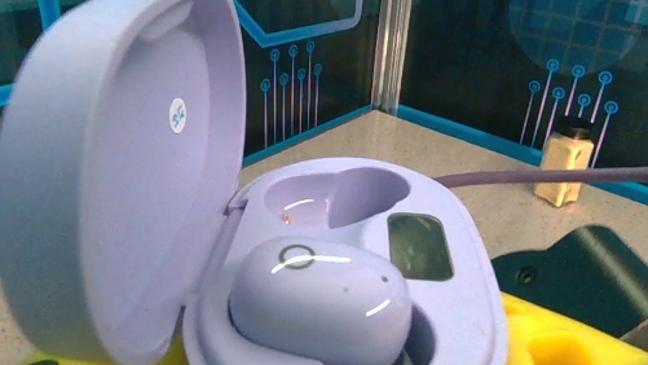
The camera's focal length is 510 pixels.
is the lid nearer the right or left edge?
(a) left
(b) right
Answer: a
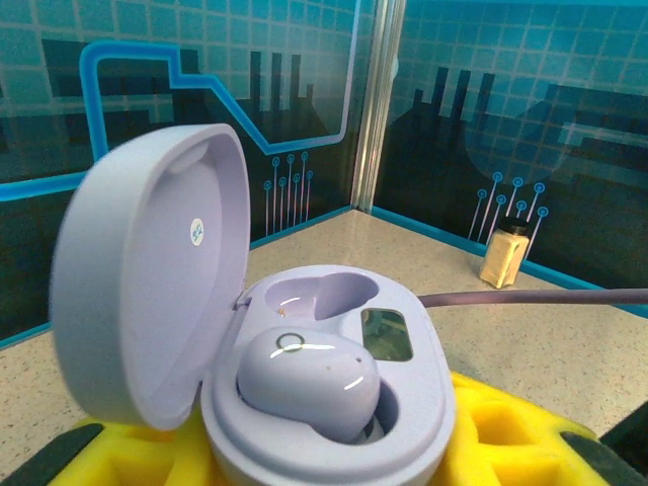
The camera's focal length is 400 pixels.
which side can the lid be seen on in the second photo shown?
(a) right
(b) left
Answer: a
